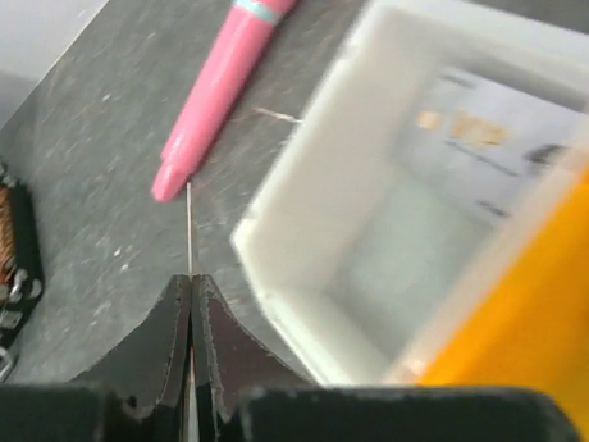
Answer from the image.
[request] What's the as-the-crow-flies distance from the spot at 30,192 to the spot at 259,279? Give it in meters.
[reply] 0.560
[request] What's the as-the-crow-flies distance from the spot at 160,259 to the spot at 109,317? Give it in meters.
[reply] 0.094
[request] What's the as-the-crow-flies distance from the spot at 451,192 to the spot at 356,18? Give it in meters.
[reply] 0.159
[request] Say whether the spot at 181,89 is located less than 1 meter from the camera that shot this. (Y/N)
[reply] Y.
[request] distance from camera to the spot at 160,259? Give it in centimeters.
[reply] 46.7
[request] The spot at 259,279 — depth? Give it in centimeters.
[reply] 29.7
